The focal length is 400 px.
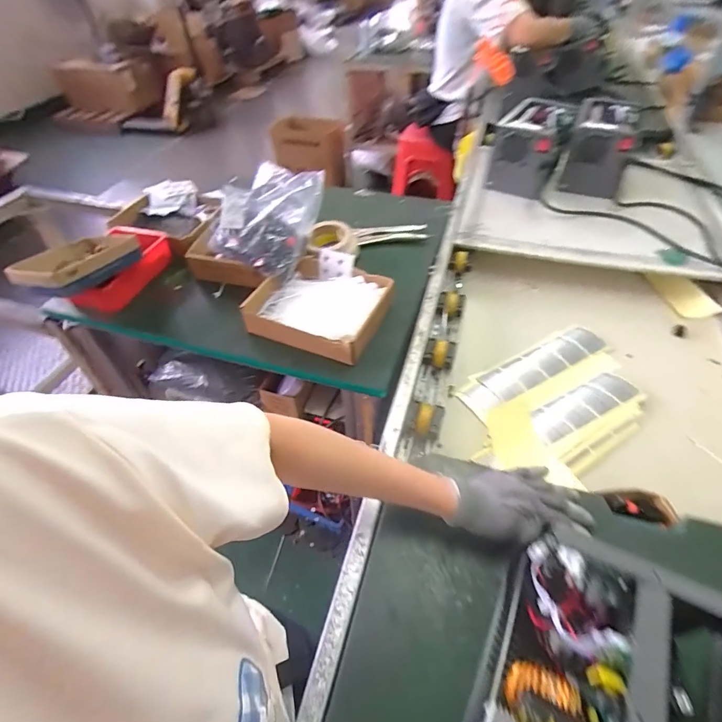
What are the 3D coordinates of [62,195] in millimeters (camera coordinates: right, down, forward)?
(-932, -516, 1261)

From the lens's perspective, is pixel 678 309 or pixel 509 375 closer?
pixel 509 375

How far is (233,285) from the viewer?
81.7 centimetres

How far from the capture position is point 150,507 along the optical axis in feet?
0.662

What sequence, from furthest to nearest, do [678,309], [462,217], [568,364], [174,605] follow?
1. [462,217]
2. [678,309]
3. [568,364]
4. [174,605]

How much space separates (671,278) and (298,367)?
832mm

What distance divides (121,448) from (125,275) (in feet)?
2.542

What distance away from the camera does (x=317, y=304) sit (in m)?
0.746

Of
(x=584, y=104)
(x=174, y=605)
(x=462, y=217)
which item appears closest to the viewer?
(x=174, y=605)

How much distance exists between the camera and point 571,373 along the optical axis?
74.2 centimetres

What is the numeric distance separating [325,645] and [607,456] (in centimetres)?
48.9

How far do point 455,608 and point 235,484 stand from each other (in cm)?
28.6

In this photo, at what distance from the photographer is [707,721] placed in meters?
0.342

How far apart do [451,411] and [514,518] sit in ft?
0.962

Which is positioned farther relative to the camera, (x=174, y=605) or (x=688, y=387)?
(x=688, y=387)

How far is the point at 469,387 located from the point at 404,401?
181mm

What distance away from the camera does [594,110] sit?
1145 millimetres

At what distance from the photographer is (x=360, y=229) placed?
3.079 ft

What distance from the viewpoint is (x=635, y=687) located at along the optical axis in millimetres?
263

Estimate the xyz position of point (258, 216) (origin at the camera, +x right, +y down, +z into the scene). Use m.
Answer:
(-0.199, -0.281, 0.784)

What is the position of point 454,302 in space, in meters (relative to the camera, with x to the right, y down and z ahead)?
(0.187, -0.118, 0.812)

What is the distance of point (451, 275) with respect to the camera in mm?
924

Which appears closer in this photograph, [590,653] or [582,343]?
[590,653]
